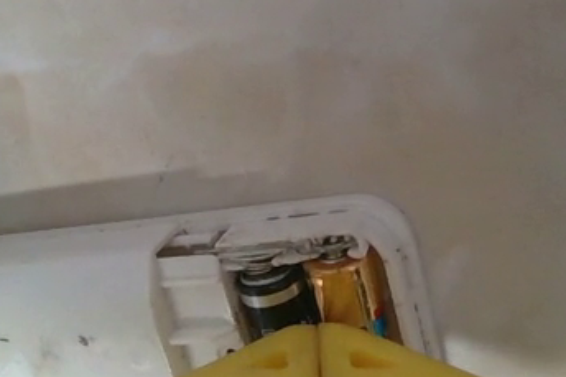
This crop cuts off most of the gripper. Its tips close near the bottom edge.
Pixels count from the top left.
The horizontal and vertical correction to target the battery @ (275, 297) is 1cm left and 1cm up.
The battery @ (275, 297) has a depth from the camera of 9cm.
